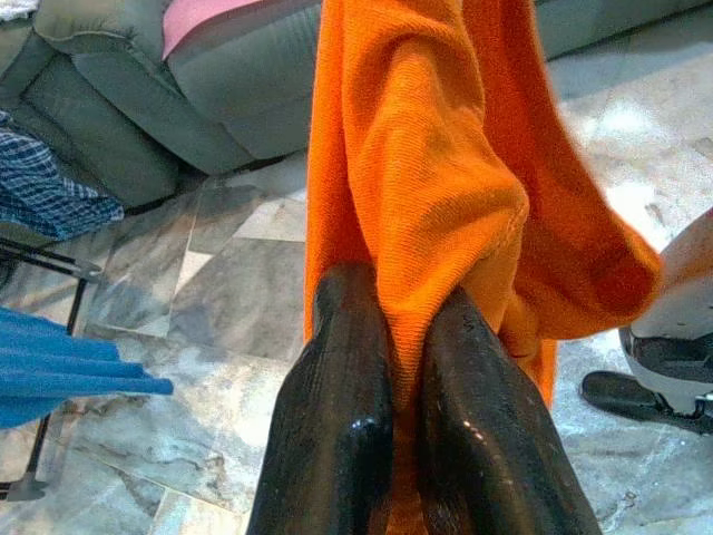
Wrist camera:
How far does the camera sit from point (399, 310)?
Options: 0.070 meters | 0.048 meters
0.070 meters
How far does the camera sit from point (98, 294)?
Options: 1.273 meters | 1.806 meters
1.273 meters
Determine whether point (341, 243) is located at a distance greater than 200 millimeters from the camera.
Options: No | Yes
No
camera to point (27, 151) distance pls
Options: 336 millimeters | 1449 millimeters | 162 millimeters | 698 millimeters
698 millimeters
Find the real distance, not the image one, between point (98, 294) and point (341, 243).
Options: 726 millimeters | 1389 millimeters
1389 millimeters
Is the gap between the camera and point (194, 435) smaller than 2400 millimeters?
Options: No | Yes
Yes
